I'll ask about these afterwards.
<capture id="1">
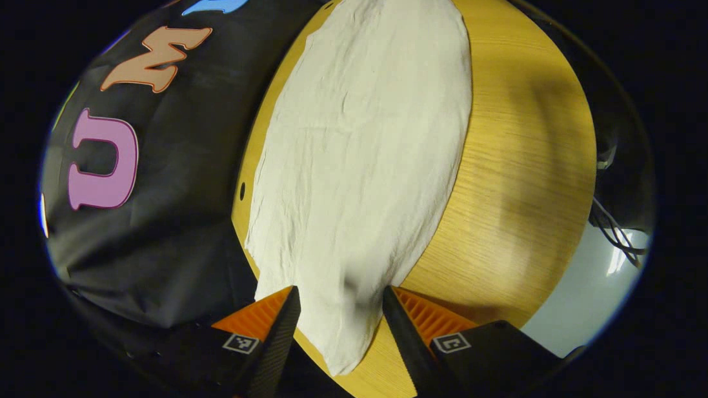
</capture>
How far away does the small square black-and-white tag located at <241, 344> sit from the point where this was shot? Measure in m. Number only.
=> 0.055
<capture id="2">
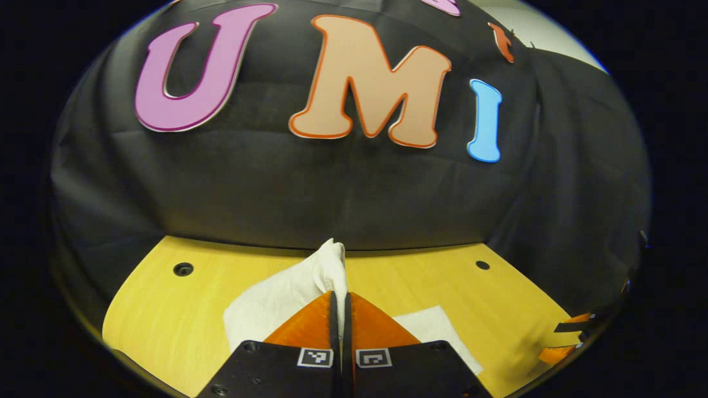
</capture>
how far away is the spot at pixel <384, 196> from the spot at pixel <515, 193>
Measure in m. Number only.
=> 0.586
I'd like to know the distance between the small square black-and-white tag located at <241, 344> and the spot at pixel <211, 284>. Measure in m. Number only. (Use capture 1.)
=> 0.668
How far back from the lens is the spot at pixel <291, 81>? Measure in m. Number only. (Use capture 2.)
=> 0.308
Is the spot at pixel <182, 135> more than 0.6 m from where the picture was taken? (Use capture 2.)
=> No
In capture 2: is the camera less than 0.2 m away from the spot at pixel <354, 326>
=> Yes
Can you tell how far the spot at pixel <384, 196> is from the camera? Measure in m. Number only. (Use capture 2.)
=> 0.500
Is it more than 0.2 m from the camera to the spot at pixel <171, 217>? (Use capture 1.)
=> Yes
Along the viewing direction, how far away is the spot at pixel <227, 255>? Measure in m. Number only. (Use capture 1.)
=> 0.578
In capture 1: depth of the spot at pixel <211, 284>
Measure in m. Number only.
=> 0.507
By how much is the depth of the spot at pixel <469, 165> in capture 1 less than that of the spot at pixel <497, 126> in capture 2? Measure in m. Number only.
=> 0.356
